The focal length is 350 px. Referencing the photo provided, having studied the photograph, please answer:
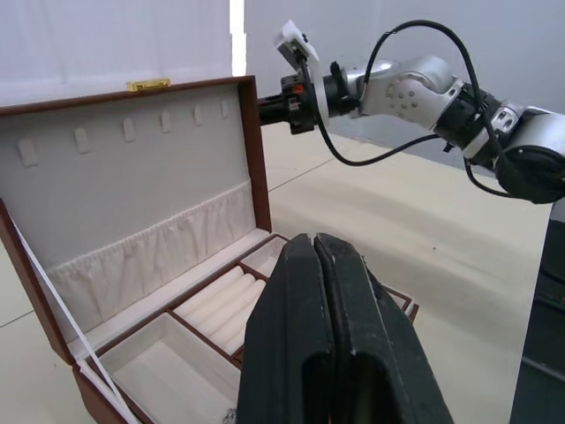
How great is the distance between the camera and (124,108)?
252mm

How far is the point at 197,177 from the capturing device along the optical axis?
323mm

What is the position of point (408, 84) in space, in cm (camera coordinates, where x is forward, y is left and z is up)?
(34.1, -12.2, 12.0)

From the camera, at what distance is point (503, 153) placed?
311 mm

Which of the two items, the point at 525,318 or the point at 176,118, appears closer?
the point at 176,118

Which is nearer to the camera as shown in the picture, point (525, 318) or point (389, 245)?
point (525, 318)

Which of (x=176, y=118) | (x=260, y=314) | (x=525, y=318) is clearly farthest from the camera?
(x=525, y=318)

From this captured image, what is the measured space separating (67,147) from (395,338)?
239 millimetres

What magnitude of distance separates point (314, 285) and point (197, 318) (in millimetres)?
232

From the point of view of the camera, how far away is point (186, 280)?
1.038 ft

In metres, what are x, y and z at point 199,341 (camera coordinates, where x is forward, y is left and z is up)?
(0.254, 0.061, -0.097)

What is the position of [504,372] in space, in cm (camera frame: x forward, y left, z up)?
(31.5, -20.1, -15.0)

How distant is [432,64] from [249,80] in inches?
6.98

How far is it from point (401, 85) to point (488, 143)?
99 millimetres

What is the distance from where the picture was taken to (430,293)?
15.66 inches

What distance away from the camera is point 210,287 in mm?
308

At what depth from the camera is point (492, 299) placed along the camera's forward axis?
0.40 metres

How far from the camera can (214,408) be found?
23.2cm

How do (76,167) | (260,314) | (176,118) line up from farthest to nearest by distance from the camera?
(176,118) > (76,167) > (260,314)

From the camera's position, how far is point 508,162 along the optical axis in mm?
308

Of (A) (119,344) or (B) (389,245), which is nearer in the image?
(A) (119,344)

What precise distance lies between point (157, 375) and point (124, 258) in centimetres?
9.3

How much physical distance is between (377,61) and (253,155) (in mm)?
167
